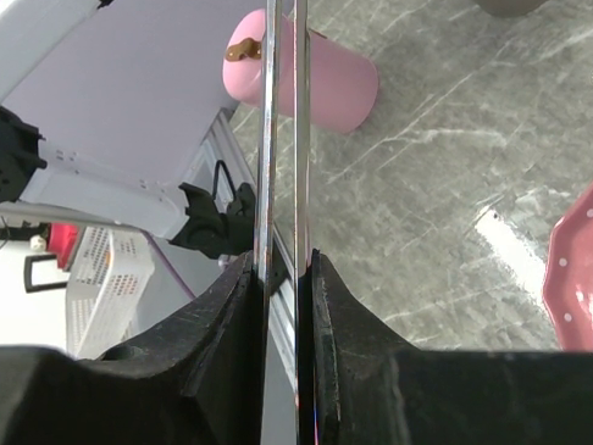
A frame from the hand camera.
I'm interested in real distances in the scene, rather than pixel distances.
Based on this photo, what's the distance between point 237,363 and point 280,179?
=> Around 0.630 meters
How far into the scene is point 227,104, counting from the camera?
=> Around 0.912 meters
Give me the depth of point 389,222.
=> Around 0.550 meters
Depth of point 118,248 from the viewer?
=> Around 1.056 meters
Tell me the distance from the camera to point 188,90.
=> Around 0.863 meters
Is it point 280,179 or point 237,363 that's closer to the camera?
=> Point 237,363
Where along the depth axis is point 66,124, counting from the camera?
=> Around 0.828 meters
